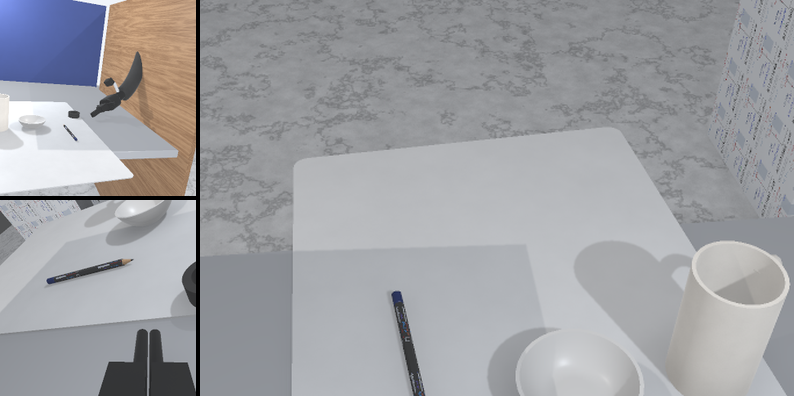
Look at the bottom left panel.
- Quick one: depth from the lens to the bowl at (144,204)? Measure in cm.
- 38.0 cm
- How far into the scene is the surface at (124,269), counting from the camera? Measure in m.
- 0.286 m
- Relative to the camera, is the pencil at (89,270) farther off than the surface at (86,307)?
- Yes
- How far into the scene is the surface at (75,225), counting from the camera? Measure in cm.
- 52.5 cm
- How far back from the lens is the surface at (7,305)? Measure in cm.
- 38.5 cm
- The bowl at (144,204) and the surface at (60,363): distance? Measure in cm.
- 28.6 cm
